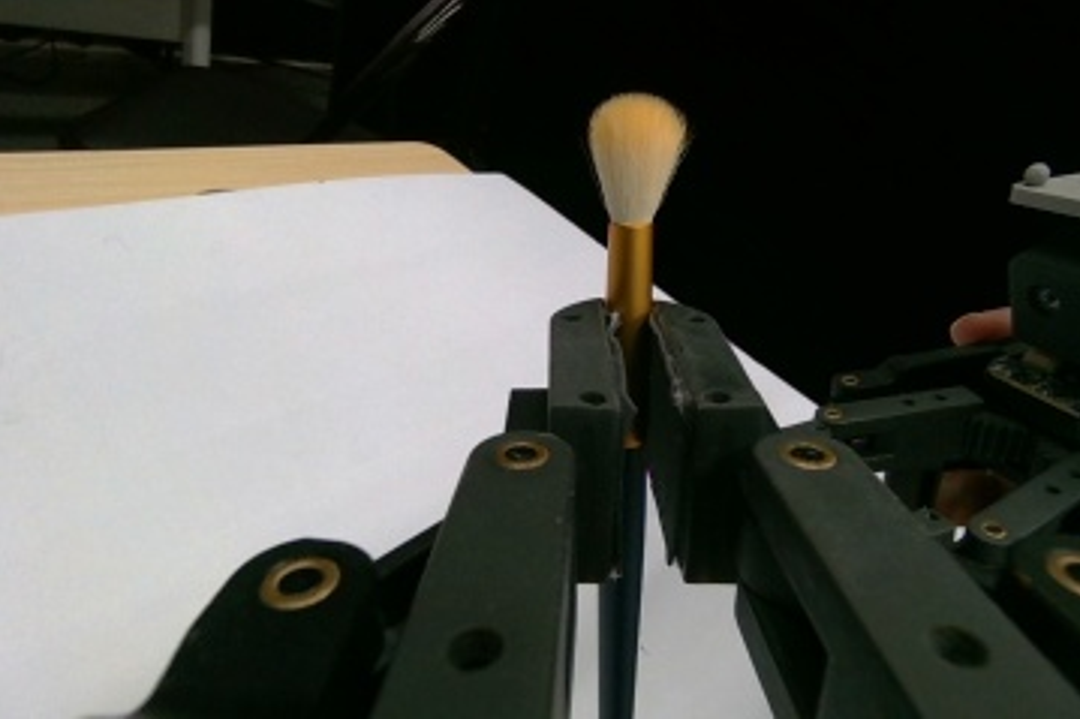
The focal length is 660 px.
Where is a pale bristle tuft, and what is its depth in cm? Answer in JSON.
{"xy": [636, 133], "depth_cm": 8.2}
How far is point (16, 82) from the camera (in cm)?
159.5
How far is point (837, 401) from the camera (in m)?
0.209
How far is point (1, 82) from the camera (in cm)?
157.3
